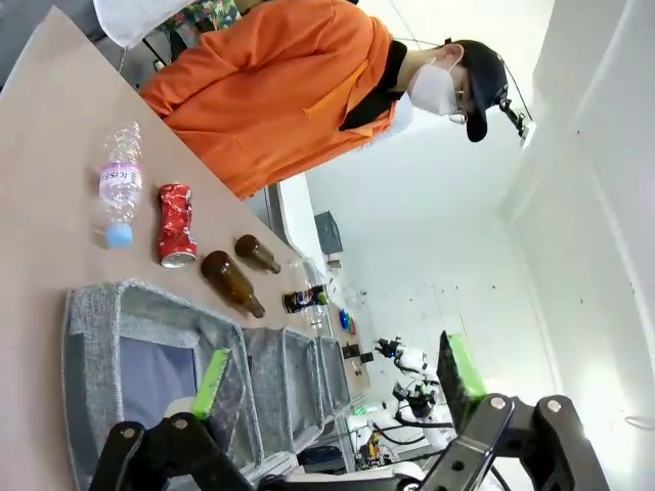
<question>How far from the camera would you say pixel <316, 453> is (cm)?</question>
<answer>That's 234.1 centimetres.</answer>
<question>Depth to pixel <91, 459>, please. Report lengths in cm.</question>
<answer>Approximately 23.7 centimetres.</answer>
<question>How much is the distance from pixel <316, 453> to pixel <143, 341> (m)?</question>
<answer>Somewhere around 2.347 metres.</answer>
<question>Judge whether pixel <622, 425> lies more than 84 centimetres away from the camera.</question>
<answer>Yes</answer>
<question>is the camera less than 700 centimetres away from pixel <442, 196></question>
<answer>Yes</answer>
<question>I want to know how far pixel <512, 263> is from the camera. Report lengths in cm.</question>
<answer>Around 348.4 centimetres.</answer>
